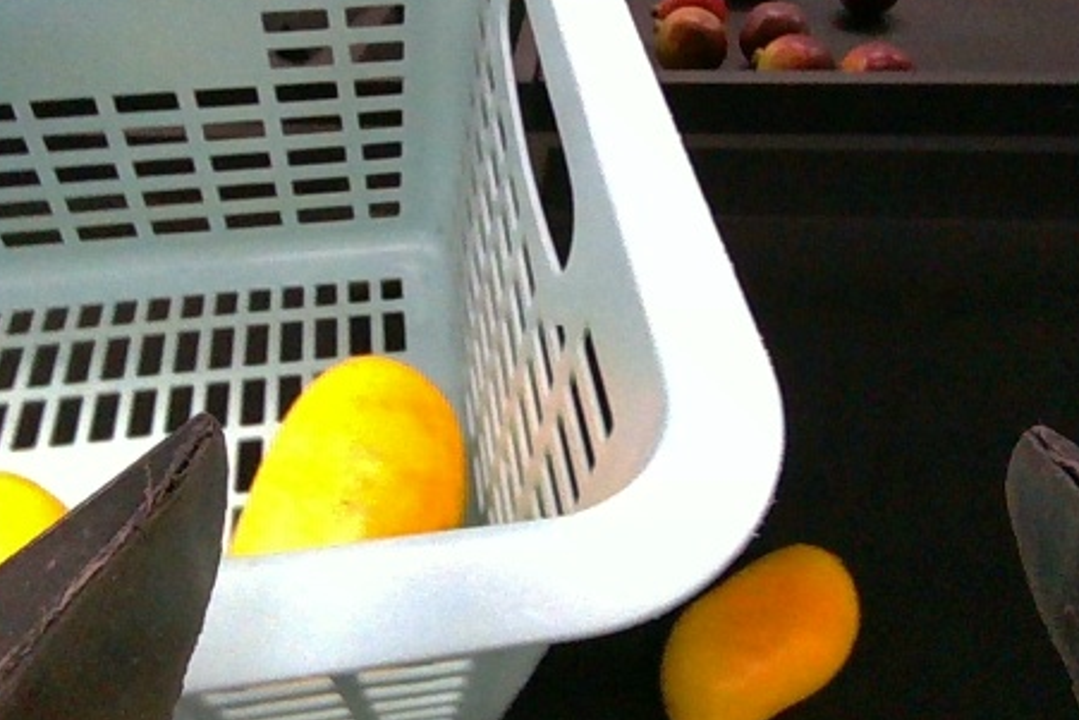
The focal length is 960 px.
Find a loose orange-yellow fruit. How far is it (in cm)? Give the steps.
Pixel: (759, 647)
Edges: (664, 707), (853, 581)
Span in pixels = √((853 - 664)² + (707 - 581)²) = 227 px
Real span ≈ 10.1 cm
Depth = focal length × real span / span in pixels = 960 × 10.1 / 227 = 42.7 cm
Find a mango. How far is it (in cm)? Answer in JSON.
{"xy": [357, 455], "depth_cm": 25.6}
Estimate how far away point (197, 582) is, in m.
0.093
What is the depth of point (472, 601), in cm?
11.9
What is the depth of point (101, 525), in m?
0.080
